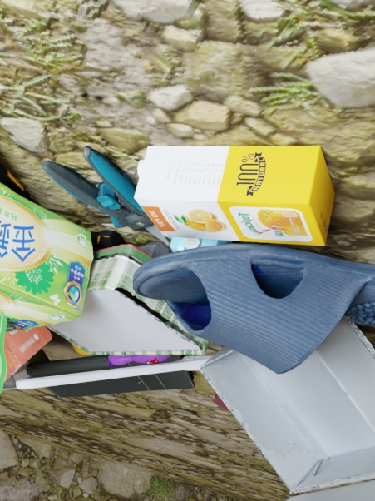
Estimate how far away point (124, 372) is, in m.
0.907
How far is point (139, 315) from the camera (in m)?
0.670
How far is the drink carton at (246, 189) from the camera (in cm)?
50.7
